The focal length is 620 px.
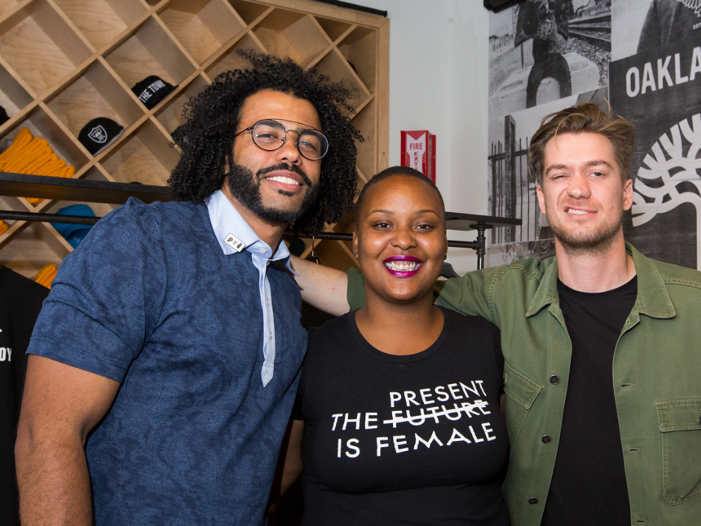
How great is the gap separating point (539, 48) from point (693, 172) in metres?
1.27

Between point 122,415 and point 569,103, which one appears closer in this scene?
point 122,415

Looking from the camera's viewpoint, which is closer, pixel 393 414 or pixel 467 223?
pixel 393 414

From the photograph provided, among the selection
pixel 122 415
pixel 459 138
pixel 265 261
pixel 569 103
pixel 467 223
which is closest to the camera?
pixel 122 415

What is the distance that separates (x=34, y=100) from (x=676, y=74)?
293 cm

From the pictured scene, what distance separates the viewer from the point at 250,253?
4.66ft

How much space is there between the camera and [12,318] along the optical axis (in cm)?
189

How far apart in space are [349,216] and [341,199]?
0.61ft

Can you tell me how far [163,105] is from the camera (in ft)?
10.4

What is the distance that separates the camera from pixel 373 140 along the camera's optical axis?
3738 millimetres

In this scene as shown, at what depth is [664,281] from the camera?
1.53 m

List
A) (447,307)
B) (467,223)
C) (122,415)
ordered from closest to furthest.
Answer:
(122,415), (447,307), (467,223)

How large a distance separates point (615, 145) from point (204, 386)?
1195 millimetres

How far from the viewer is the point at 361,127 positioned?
12.5 feet

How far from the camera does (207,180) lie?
1632 millimetres

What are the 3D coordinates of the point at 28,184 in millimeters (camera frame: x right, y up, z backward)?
(-883, 217, -1785)

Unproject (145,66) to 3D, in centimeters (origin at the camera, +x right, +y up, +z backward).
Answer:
(-108, 105, -340)

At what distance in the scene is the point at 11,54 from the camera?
3.11 meters

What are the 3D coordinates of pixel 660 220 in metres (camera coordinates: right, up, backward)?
(1.45, 0.20, -2.77)

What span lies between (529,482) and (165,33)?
9.01ft

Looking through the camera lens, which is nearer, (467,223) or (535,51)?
(467,223)

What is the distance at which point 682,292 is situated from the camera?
150 centimetres

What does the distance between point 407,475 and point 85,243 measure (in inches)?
31.0
